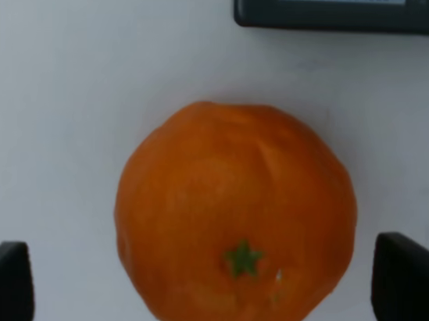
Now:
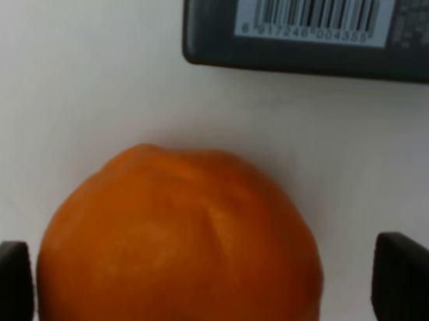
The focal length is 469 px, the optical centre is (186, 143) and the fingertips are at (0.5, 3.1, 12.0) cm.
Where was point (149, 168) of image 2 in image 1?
[209, 117]
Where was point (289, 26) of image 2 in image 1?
out of view
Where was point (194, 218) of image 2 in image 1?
[249, 153]
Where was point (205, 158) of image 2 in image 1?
[254, 108]
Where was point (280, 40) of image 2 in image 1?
[316, 1]
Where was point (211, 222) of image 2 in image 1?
[263, 156]
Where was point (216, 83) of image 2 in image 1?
[261, 47]
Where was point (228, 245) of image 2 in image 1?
[277, 173]
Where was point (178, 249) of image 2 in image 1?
[236, 176]
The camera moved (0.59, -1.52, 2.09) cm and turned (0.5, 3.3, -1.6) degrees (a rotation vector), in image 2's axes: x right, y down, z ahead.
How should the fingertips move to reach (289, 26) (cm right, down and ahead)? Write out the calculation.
Match in image 1: out of view, so can't triangulate
Depth ≈ 12.0 cm
Right of the camera = (x - centre x) * depth / focal length = (289 - 186) * 12.0 / 469 = 2.6 cm
Down from the camera = (y - centre y) * depth / focal length = (26 - 143) * 12.0 / 469 = -3.0 cm
Offset = (right, down, depth) - fingertips = (2.6, -3.0, 12.0) - (0.5, 3.1, 12.0) = (2.1, -6.1, 0.0) cm
If I closed now, would that point be between the fingertips? no
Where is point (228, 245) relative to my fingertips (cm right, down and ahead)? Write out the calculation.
Match in image 1: (277, 173)
Lens distortion: small
Without the rotation = (277, 173) rotated by (-0.5, -3.3, 1.6) degrees = (248, 179)
Shift in y = 179 - 245 = -66 px
Pixels from centre = 179 - 143 = 36 px
Depth = (focal length * move down - pixels from centre * move ahead) / shift = (469 * (-1.52) - 36 * 2.09) / (-66) = (-712.88 - 75.24) / (-66) = -788.12 / (-66) = 11.9 cm
Right of the camera = (x - centre x) * depth / focal length = (228 - 186) * 11.9 / 469 = 1.1 cm
Down from the camera = (y - centre y) * depth / focal length = (245 - 143) * 11.9 / 469 = 2.6 cm
Offset = (right, down, depth) - fingertips = (1.1, 2.6, 11.9) - (0.5, 3.1, 12.0) = (0.6, -0.5, -0.1) cm
If I closed now, would that point be between the fingertips? yes
